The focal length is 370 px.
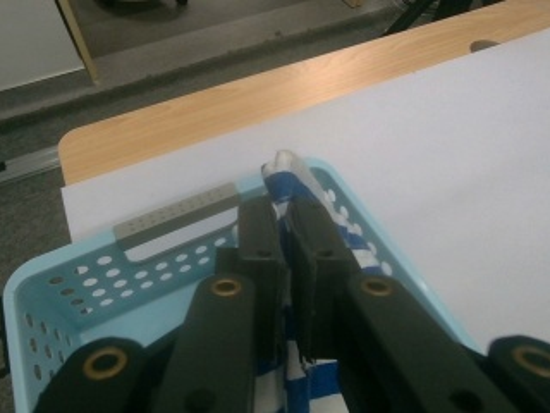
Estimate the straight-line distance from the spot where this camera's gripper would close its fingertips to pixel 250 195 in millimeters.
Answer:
131

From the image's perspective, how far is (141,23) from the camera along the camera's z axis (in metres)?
1.51

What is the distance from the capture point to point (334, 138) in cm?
38.4

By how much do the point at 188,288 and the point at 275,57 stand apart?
52.36 inches

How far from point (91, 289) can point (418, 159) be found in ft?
1.02

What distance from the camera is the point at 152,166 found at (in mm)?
347

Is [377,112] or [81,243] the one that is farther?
[377,112]

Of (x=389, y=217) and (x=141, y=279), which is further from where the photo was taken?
(x=389, y=217)

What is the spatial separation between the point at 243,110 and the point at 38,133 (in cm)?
104.9

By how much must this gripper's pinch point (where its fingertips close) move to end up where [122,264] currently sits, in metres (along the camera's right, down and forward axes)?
(-0.096, 0.029, 0.116)

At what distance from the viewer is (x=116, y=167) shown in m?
0.37

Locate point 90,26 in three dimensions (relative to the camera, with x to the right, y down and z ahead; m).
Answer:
(-0.773, -0.751, 1.485)

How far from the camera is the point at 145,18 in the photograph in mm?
1529

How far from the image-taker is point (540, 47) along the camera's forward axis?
0.49 metres

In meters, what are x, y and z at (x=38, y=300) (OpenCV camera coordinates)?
(-0.139, 0.055, 0.207)

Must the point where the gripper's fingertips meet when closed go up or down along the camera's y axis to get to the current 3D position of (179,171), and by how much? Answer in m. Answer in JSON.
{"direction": "up", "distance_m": 0.041}

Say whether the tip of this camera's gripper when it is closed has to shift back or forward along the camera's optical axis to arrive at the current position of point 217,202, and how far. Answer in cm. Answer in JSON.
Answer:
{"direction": "forward", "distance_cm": 11.8}

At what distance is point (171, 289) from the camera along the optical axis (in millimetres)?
278

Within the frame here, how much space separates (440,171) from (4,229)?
3.550ft

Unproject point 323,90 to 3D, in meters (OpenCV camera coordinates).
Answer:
(0.057, -0.139, 0.454)

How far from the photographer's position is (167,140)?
395mm

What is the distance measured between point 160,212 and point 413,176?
0.24m

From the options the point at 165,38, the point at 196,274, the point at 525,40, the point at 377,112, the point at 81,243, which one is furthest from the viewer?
the point at 165,38

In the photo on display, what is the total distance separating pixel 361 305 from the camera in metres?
0.07

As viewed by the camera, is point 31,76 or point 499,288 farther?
point 31,76

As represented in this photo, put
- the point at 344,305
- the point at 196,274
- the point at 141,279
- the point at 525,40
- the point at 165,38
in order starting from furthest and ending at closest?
1. the point at 165,38
2. the point at 525,40
3. the point at 196,274
4. the point at 141,279
5. the point at 344,305

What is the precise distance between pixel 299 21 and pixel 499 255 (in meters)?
1.49
